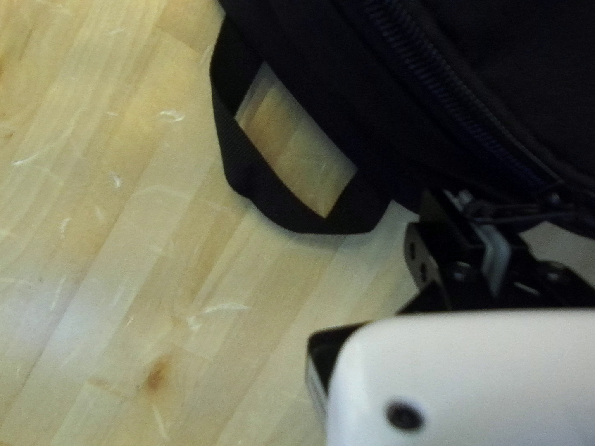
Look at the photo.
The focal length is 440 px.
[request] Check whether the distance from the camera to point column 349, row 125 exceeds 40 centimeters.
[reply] No
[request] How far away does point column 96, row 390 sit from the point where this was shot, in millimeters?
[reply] 239 millimeters
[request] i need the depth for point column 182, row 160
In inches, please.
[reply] 8.5 inches
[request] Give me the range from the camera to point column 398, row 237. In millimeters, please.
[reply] 245 millimeters
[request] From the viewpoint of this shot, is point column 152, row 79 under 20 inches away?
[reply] Yes
